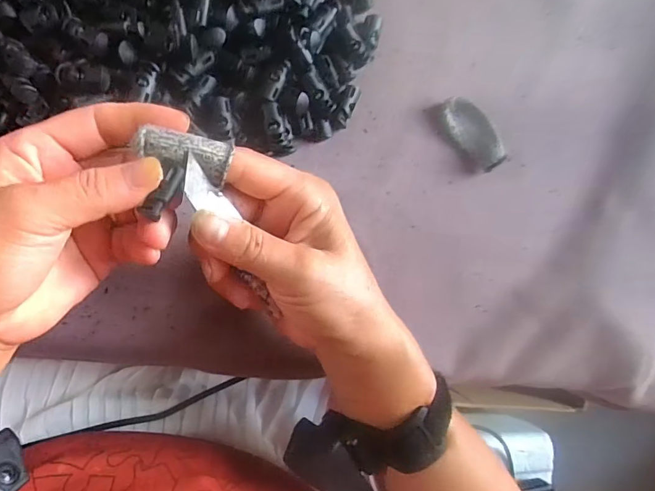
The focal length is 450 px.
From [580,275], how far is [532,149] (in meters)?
0.10

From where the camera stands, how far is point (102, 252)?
0.725 ft

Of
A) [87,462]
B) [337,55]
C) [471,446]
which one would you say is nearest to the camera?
[87,462]

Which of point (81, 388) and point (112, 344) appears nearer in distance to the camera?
point (112, 344)

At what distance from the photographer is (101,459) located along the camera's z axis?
243 mm

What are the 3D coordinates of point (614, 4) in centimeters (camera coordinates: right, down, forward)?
(20.6, -17.4, 37.9)

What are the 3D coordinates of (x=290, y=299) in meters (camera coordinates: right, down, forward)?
(-0.019, 0.027, 0.217)

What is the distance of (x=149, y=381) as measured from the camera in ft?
1.14

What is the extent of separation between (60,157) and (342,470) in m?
0.23

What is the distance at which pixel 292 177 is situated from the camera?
0.23 metres

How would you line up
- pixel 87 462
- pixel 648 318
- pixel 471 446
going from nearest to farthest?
pixel 87 462
pixel 471 446
pixel 648 318

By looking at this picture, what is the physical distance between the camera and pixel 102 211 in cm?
18.4

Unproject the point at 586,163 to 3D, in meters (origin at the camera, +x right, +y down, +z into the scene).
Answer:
(0.190, -0.058, 0.373)

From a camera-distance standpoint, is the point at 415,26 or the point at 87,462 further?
the point at 415,26

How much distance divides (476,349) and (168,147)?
0.838 ft

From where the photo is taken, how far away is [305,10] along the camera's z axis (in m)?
0.29

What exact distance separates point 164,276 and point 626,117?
1.180 feet

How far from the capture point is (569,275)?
0.35 metres

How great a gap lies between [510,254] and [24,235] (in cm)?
31.0

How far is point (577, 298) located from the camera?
35.0 cm

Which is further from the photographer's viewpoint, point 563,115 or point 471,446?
point 563,115

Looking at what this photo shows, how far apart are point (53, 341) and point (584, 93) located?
1.327 ft

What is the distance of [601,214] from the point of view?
1.213 feet
